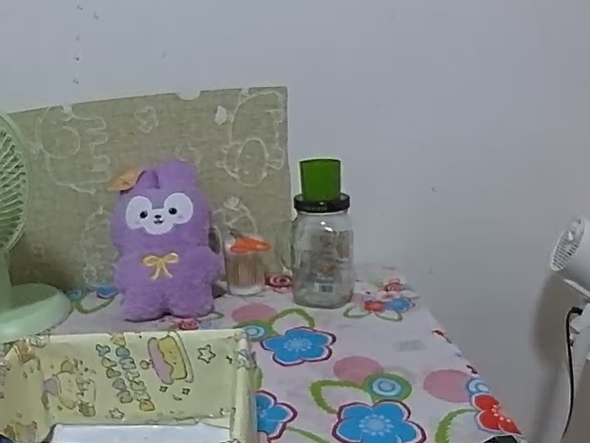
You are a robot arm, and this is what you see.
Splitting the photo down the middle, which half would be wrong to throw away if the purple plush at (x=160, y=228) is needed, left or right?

left

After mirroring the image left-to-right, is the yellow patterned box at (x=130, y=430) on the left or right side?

right

